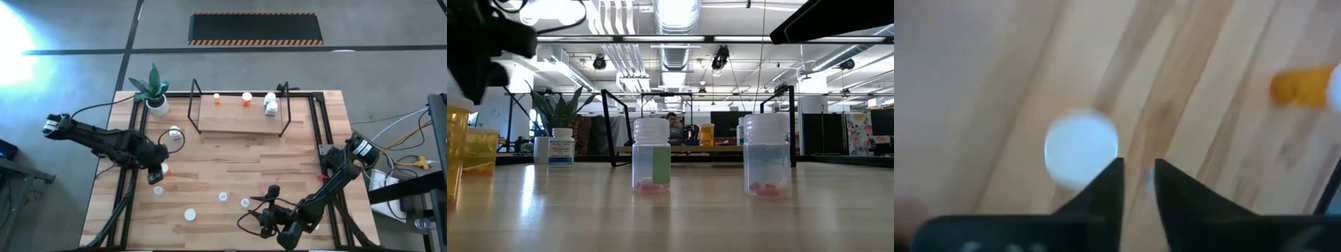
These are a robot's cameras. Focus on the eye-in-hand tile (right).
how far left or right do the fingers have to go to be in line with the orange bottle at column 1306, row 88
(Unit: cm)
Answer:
right by 19.1 cm
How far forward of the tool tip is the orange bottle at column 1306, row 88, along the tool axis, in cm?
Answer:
approx. 14.6 cm
